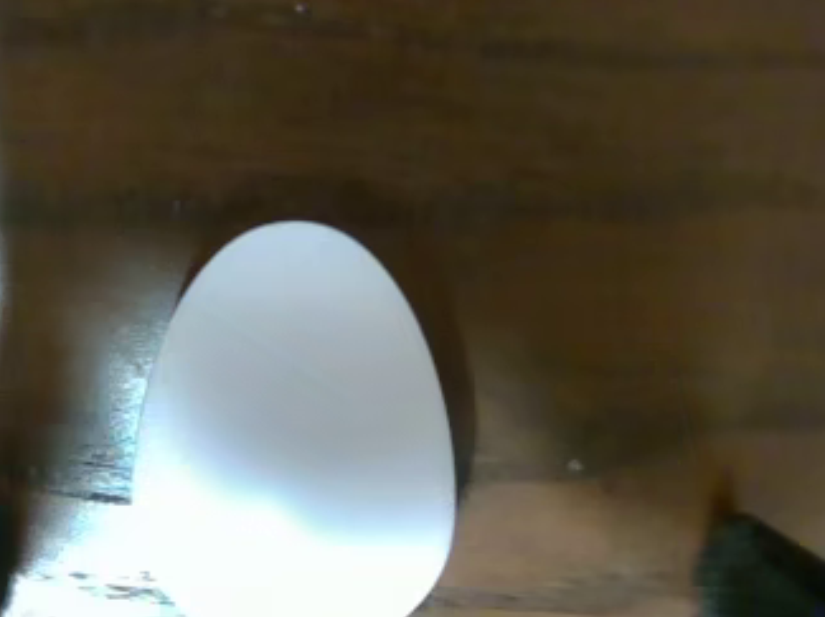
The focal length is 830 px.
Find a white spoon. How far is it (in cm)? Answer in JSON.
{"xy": [293, 478], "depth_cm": 8.6}
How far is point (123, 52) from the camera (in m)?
0.075
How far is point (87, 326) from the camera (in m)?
0.086
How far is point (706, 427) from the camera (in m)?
0.089
